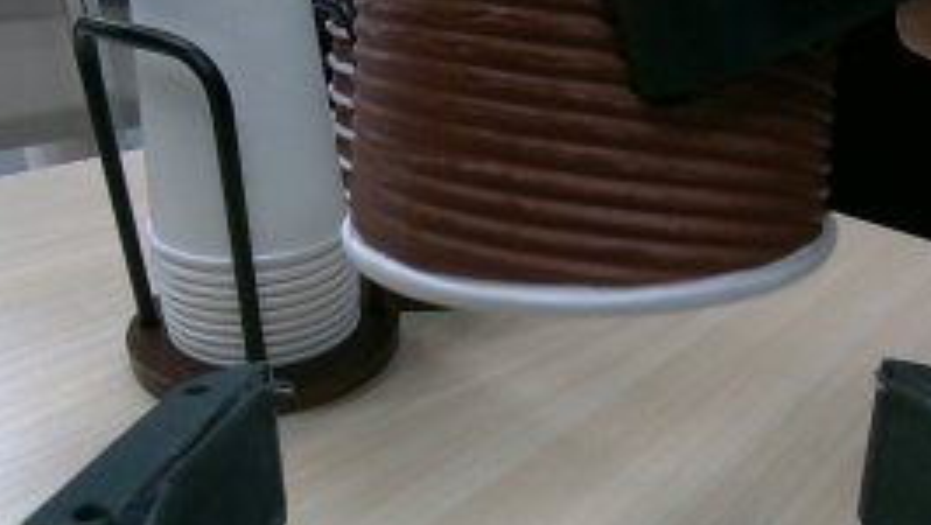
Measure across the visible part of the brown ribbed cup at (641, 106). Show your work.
Physical span ≈ 7.3 cm
Edge pixels: (356, 103), (832, 109)
Apparent span = √((832 − 356)² + (109 − 103)²) = 476 px
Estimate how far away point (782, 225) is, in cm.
11.5
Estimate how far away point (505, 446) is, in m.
0.27
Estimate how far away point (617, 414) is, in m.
0.29
